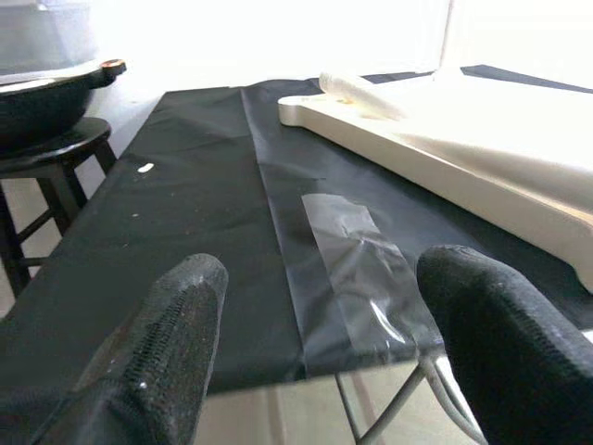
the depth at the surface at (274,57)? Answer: Around 88.9 centimetres.
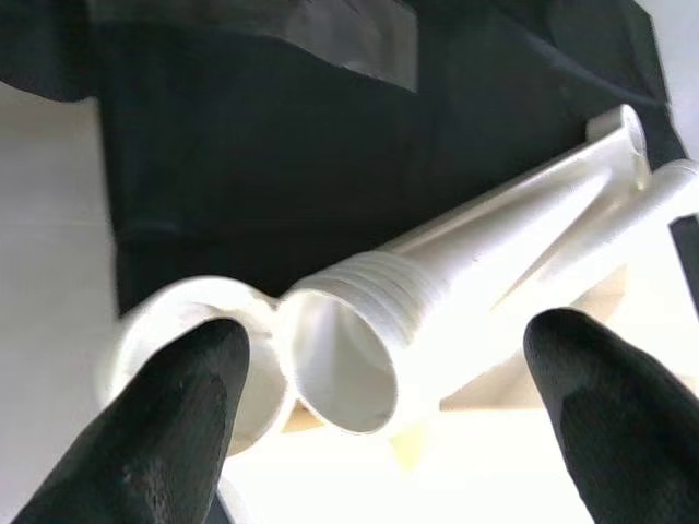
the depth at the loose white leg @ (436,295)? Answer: Around 14.2 centimetres.
